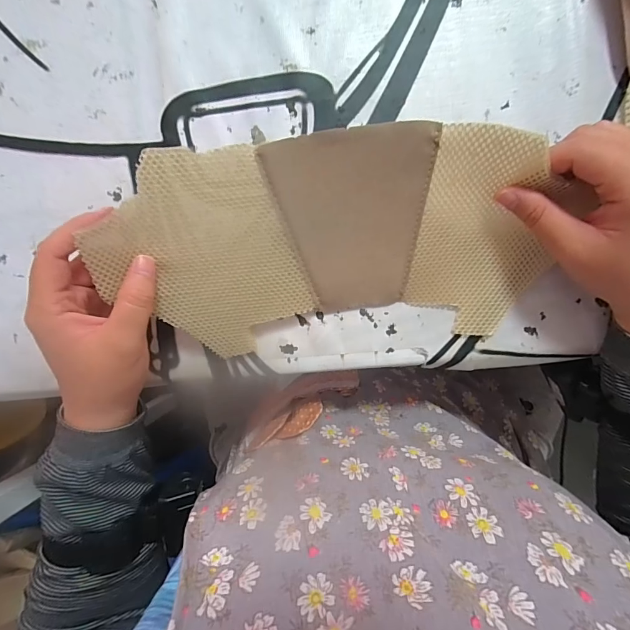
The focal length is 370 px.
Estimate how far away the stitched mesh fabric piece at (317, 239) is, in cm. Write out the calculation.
Endpoints: (100, 224), (558, 184)
Actual size ≈ 30.5 cm
Size in the image = √((558 - 100)² + (224 - 184)²) = 460 px
Depth = focal length × actual size / size in the image = 370 × 30.5 / 460 = 24.5 cm
